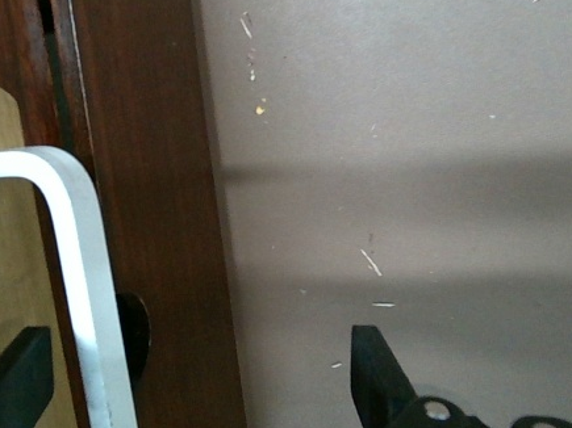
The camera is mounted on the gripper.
fingertip distance (the handle at x=67, y=189) - 0.066 meters.
